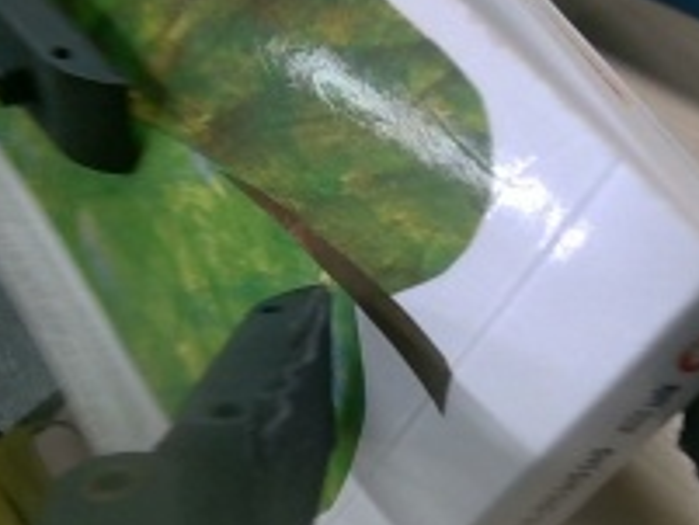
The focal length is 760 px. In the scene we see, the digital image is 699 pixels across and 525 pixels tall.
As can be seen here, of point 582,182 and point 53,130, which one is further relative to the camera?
point 53,130

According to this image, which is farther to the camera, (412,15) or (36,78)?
(36,78)

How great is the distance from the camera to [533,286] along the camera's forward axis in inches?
3.08

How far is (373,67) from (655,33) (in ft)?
0.425

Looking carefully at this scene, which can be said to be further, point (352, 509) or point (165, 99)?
point (165, 99)

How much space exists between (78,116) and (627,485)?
0.390ft

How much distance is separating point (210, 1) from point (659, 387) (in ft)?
0.361

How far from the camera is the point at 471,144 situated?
0.088 meters

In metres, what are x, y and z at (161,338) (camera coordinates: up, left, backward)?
(-0.014, 0.034, -0.146)

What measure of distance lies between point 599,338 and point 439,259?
1.01 inches

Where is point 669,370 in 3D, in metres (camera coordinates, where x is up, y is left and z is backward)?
(-0.011, -0.032, -0.072)

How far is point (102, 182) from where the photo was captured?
0.162m

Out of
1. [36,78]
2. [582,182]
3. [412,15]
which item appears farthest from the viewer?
[36,78]

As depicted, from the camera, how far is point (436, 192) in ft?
0.306

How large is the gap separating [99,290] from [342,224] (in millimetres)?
70

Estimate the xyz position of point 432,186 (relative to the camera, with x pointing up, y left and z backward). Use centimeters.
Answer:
(0.9, -1.0, -9.3)

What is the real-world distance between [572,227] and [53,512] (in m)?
0.054

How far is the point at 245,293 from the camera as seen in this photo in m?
0.132

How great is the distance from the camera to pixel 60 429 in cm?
32.3

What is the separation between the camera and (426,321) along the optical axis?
98 millimetres

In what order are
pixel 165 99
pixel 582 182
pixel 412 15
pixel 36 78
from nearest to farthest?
pixel 582 182
pixel 412 15
pixel 36 78
pixel 165 99

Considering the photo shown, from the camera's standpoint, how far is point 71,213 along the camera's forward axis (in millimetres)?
170

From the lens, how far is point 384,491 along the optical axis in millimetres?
113
